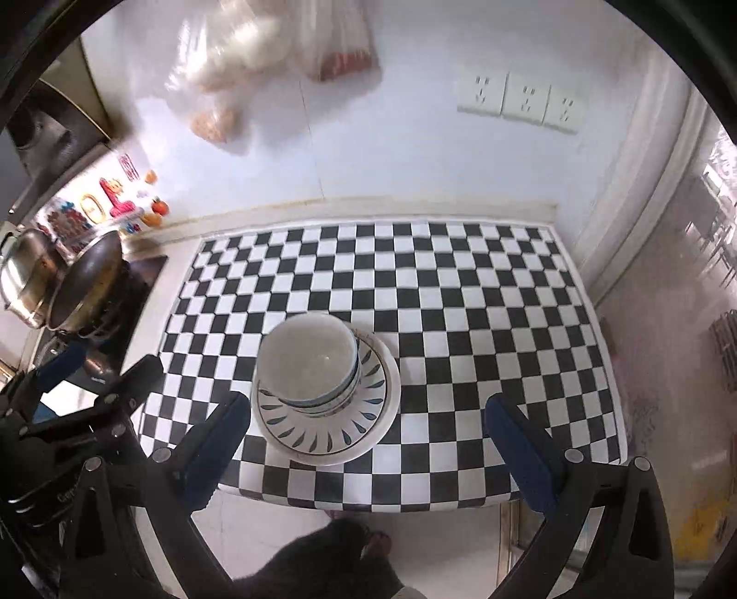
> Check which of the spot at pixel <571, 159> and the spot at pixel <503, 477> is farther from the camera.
The spot at pixel <571, 159> sits farther back.
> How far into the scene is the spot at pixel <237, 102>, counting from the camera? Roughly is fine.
0.33 m or so.
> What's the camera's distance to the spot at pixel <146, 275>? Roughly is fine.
0.54 m or so.
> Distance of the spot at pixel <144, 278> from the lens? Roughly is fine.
The spot at pixel <144, 278> sits about 0.54 m away.
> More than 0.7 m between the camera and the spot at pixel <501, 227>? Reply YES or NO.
NO
